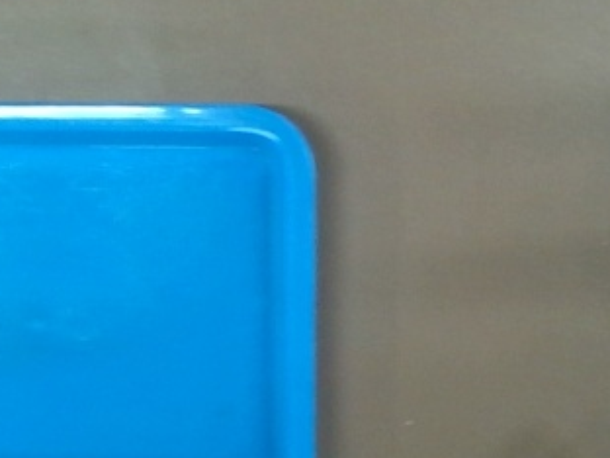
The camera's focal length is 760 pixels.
1. Say the depth of the spot at (83, 192). In centimetres, please. No need to be exact.
I'd say 45 cm.
2. What is the Euclidean distance between the spot at (468, 57) and the spot at (83, 192) in centimetres? No need to be exact.
approx 23 cm
3. What's the depth of the spot at (587, 427) in this frame in centimetres? No need to be exact.
About 46 cm from the camera.
4. Distance, the spot at (474, 179) to the spot at (587, 427) in centimetres? No need to be exact.
It's about 17 cm.
5. Tell me the distance between the spot at (405, 10) and the spot at (55, 157). In centimetres, please. No need to be exact.
About 22 cm.
6. Distance of the spot at (405, 10) from the lens in centimetres? No need to be exact.
It's about 42 cm away.
